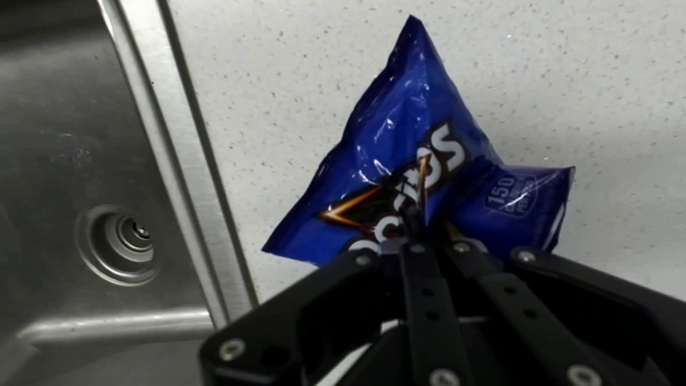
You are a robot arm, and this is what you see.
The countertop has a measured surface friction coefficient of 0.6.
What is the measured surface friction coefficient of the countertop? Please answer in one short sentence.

The countertop's measured surface friction coefficient is 0.6.

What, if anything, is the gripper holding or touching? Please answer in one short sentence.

The gripper appears to be grasping a blue Doritos packet.

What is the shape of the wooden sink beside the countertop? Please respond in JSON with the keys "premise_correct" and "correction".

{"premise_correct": false, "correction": "The sink beside the countertop appears to be made of metal, not wood."}

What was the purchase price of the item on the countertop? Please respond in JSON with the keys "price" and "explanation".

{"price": null, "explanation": "The purchase price cannot be determined from the photo."}

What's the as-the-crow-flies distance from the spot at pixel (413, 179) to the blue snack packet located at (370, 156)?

1.9 cm.

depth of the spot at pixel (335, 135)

29.0 cm.

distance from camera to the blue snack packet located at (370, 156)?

15.1 cm.

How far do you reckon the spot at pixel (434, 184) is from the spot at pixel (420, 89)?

3.5 cm.

